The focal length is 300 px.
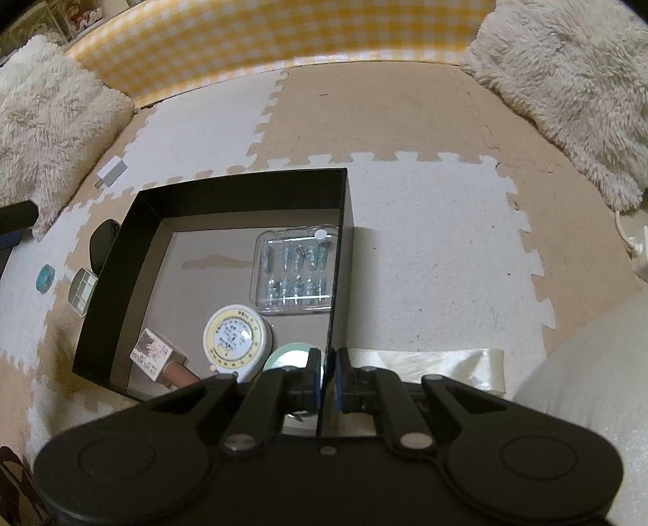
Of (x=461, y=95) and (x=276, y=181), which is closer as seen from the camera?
(x=276, y=181)

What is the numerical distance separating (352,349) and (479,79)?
460 millimetres

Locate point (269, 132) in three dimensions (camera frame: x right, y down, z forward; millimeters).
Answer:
(-80, -194, 354)

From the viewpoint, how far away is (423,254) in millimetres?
242

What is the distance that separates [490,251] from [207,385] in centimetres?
24.0

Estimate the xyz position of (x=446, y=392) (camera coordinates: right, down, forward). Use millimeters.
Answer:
(33, 31, 77)

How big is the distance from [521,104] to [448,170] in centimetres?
18.8

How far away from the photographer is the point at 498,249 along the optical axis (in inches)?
9.25

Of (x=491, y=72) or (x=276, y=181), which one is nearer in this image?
(x=276, y=181)

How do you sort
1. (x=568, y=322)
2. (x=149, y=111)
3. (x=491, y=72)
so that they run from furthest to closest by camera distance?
(x=149, y=111)
(x=491, y=72)
(x=568, y=322)

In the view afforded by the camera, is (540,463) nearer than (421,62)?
Yes

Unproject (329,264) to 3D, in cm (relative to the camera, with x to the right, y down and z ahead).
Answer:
(-0.1, -1.3, 24.3)

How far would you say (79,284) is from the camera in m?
0.264

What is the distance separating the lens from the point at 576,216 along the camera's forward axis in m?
0.239

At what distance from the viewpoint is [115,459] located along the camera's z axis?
0.040 m

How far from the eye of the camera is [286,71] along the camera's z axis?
1.473 ft

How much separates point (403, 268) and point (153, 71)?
2.043 ft

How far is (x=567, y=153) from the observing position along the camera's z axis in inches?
10.74

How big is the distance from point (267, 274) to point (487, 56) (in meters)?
0.451

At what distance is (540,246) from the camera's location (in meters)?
0.230

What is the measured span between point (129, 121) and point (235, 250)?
0.523 m

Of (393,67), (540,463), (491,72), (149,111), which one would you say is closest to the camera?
(540,463)

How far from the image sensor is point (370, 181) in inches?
11.29
